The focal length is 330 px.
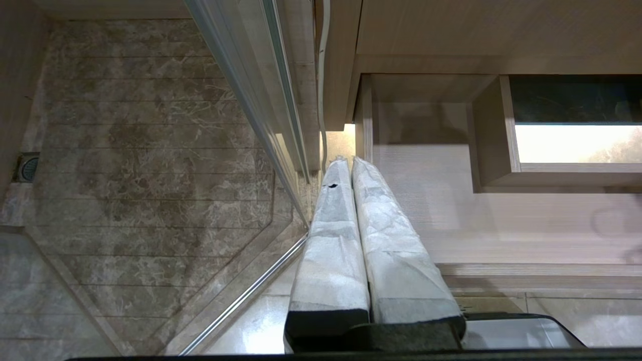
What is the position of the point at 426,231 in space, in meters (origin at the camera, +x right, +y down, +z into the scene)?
(0.215, 0.097, 0.649)

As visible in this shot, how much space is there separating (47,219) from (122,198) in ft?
0.685

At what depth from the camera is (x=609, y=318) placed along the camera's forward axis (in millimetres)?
836

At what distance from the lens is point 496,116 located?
23.64 inches

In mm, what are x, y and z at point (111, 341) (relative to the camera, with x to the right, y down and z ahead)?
(-507, 389, 795)

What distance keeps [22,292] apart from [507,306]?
127.1cm

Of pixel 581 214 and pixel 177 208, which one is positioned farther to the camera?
pixel 177 208

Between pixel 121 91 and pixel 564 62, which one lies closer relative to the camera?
pixel 564 62

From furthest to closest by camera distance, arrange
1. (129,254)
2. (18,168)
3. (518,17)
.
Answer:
(18,168)
(129,254)
(518,17)

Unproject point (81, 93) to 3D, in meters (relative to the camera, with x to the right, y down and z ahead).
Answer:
(-0.729, -0.278, 1.000)

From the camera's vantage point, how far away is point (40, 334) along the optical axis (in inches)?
32.65

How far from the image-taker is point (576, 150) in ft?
2.311

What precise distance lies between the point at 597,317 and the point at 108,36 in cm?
164.0

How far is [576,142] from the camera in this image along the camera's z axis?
708 mm

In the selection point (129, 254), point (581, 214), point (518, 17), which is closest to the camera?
point (518, 17)

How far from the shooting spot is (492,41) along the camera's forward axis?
0.456 metres

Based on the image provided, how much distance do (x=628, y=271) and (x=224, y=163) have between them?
886 mm

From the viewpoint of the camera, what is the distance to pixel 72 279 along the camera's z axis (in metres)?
0.849

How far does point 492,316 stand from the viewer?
537 mm

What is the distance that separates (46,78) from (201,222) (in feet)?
2.289

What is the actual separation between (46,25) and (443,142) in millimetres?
1259

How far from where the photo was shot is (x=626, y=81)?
742 millimetres

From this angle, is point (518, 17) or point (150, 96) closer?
point (518, 17)
